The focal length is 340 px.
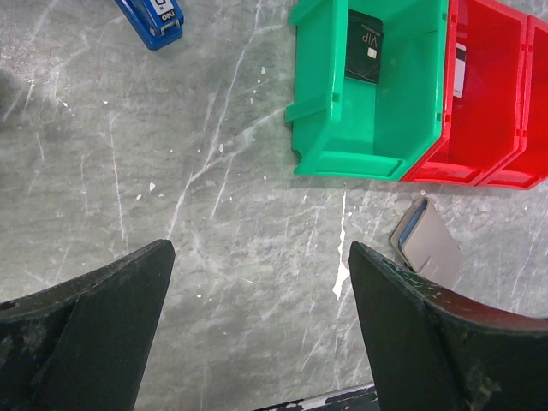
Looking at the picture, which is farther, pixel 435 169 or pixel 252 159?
pixel 435 169

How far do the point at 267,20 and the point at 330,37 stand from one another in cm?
8.3

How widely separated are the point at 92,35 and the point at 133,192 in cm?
12.0

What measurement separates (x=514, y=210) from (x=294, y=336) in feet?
1.272

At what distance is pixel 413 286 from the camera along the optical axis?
9.7cm

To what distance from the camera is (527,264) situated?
51.3 cm

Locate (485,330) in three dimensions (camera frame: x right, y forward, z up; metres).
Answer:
(0.039, 0.061, -0.023)

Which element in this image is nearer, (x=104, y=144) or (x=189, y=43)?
(x=104, y=144)

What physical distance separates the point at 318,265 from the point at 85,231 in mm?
214

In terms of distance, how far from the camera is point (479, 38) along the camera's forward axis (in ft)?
1.231

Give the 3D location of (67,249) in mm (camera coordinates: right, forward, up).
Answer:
(-154, 248, -31)

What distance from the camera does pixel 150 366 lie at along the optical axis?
0.279 meters

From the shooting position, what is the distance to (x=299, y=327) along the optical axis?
0.340m

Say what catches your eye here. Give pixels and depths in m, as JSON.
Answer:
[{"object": "green tray", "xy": [377, 128], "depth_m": 0.362}, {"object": "card holder", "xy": [426, 244], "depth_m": 0.410}, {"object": "blue gadget", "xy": [152, 16], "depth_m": 0.232}, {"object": "red trays", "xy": [483, 120], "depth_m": 0.378}, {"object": "black card", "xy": [364, 47], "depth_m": 0.342}]

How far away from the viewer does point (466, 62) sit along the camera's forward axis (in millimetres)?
397

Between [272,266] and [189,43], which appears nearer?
[189,43]

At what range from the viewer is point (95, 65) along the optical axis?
249 mm

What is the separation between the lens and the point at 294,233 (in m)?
0.331
